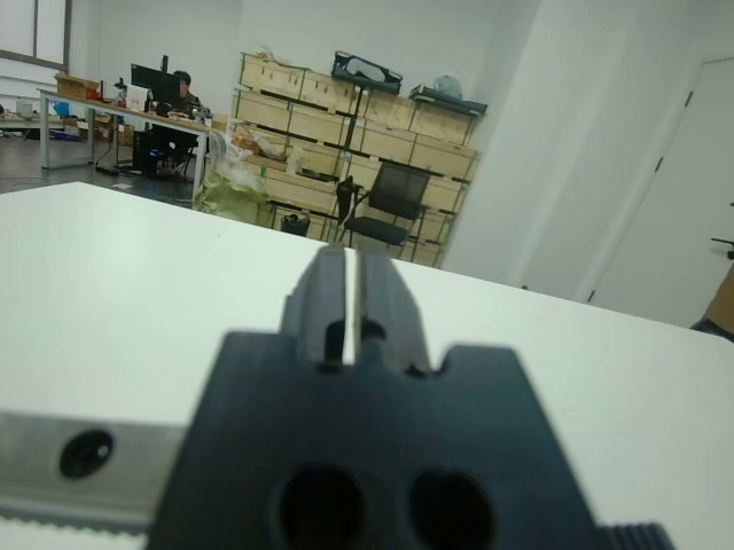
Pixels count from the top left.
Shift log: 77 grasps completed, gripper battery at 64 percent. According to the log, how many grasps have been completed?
77 grasps
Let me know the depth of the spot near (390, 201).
8.1 feet
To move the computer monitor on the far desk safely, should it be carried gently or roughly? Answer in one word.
Gently
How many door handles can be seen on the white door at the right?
Just one
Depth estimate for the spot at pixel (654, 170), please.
7.5 feet
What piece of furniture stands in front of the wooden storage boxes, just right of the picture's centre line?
It is a black chair with a backrest.
